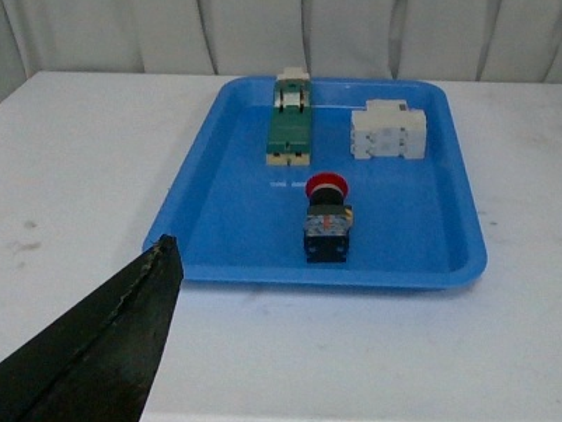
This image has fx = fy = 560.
fingertip-to-flat blue plastic tray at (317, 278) lateral offset:
Left by 0.029 metres
fingertip plane to the flat blue plastic tray:
0.225 metres
